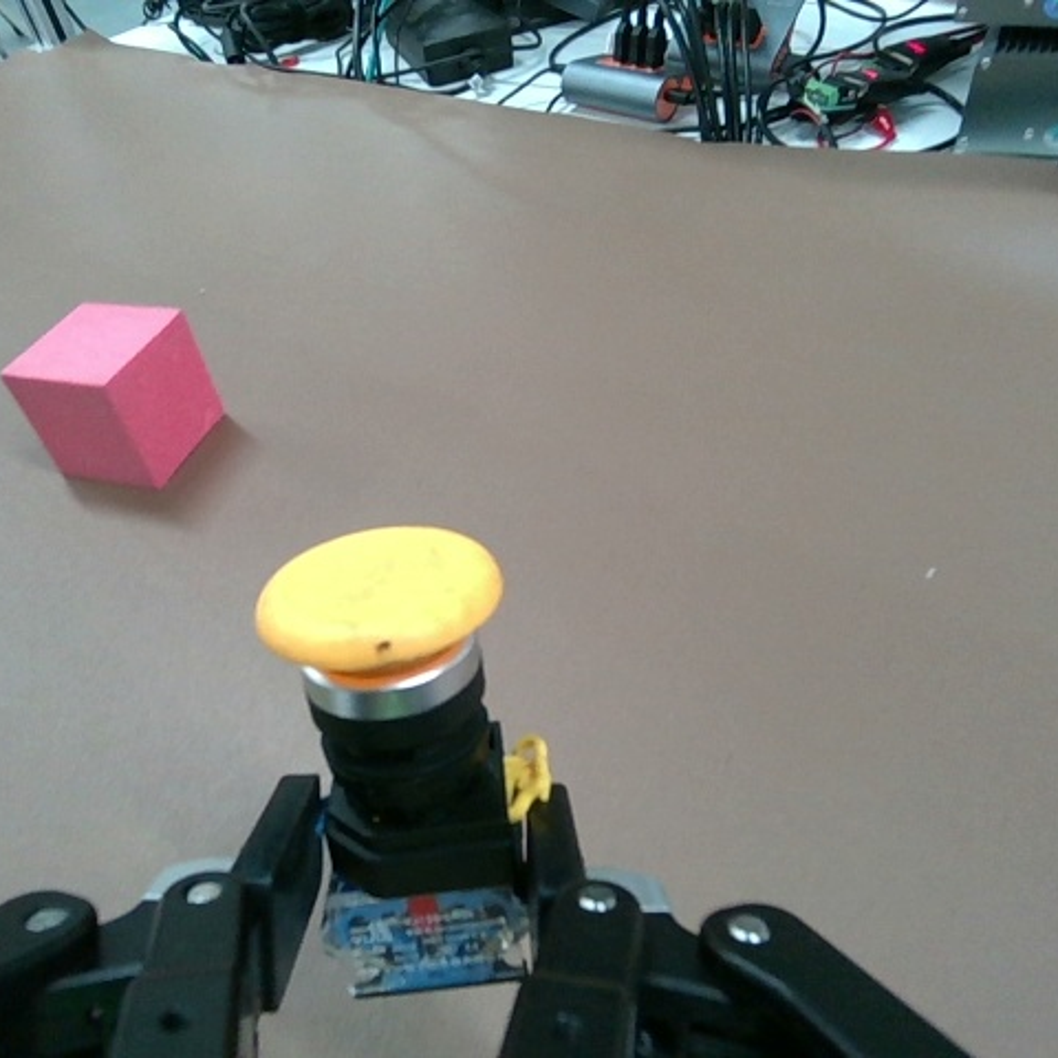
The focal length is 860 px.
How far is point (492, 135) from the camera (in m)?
0.63
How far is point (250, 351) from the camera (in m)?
0.47
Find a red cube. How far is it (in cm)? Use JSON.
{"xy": [113, 395], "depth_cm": 35.1}
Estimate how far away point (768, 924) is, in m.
0.11
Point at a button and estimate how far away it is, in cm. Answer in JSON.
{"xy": [380, 600], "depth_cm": 12.2}
